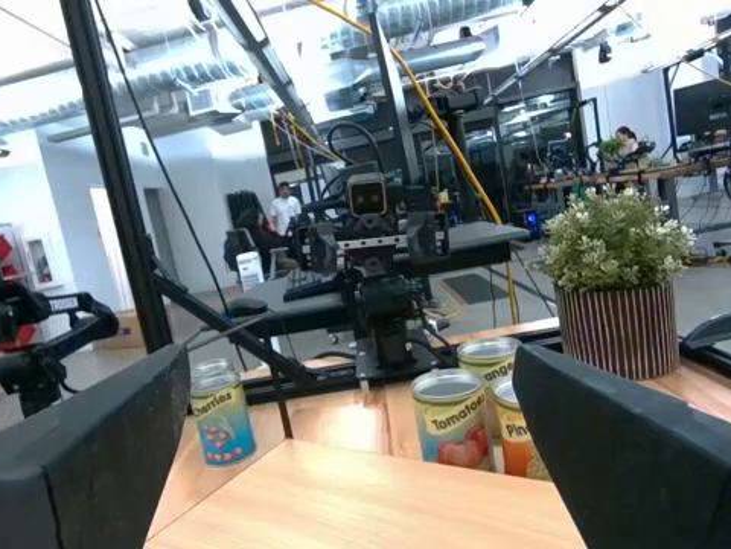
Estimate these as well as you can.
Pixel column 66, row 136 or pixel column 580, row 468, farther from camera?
pixel column 66, row 136

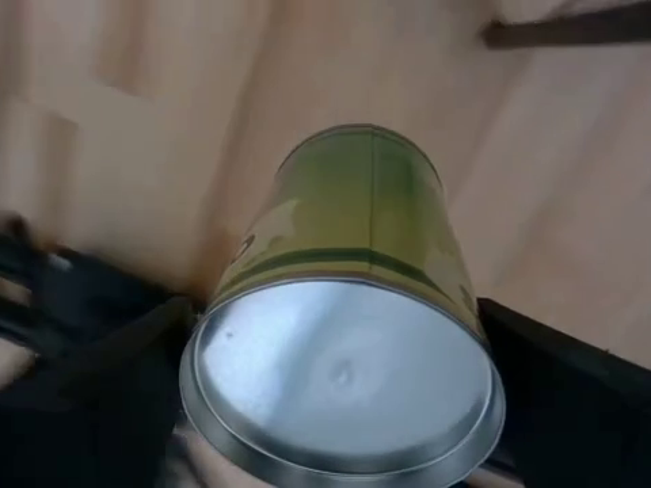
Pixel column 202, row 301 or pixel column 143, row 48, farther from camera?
pixel column 202, row 301

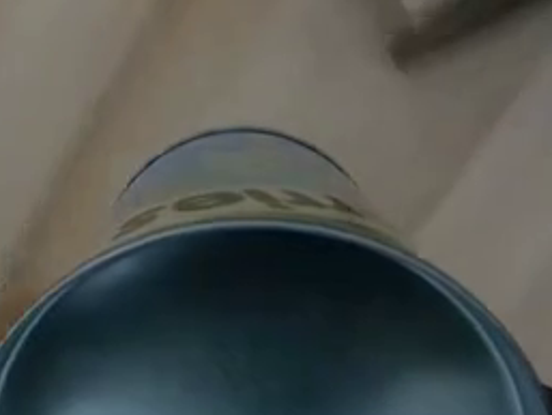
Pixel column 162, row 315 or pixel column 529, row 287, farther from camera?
pixel column 529, row 287

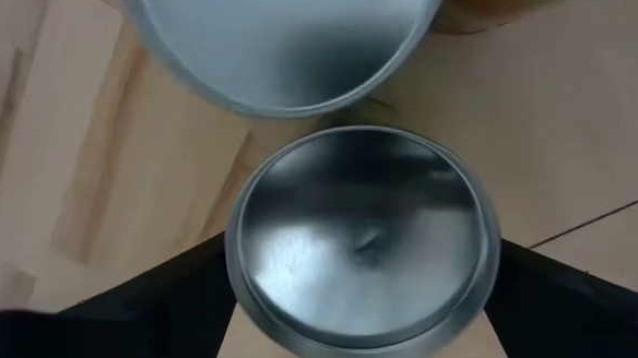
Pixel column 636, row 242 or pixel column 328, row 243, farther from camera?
pixel column 636, row 242

